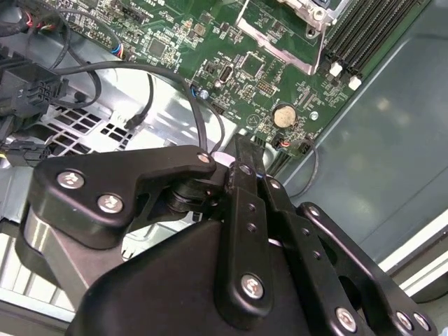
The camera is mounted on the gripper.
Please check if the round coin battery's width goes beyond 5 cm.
no
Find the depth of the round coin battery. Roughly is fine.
approximately 25 cm
